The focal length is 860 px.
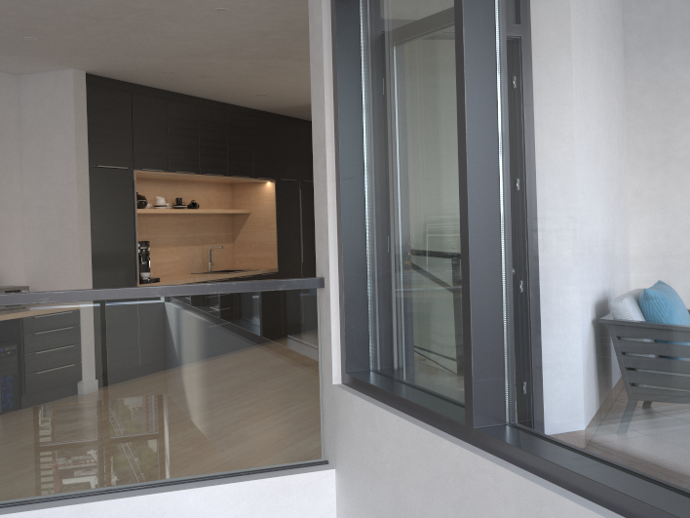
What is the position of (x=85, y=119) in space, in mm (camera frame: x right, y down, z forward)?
(-2185, -1173, 7280)

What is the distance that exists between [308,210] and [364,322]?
702 centimetres

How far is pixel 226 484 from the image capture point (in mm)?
3927

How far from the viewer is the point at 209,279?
8958mm

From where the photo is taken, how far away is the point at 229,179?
30.8 ft

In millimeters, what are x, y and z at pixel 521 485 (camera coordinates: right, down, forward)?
(518, 661, 2541)

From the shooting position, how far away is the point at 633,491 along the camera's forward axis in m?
2.19

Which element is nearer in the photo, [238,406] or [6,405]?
[6,405]

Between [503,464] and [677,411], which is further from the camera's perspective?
[503,464]

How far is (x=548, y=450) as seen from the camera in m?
2.60

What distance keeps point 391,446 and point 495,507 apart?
2.67ft

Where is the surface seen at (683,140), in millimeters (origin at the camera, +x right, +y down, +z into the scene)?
(826, -287, 2086)

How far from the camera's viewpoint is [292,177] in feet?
34.9

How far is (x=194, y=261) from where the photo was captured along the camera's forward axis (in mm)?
9752

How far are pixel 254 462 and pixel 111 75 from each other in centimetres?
458

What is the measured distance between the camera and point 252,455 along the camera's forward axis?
4.07 m

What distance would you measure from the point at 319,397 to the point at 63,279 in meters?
3.86

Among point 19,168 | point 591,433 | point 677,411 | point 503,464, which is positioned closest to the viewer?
point 677,411

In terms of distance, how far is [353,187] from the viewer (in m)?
4.03

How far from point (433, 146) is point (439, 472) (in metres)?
1.23

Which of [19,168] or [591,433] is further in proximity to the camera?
[19,168]

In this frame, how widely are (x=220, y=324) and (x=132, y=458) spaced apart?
702 mm

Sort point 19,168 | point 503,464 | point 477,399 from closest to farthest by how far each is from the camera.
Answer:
1. point 503,464
2. point 477,399
3. point 19,168
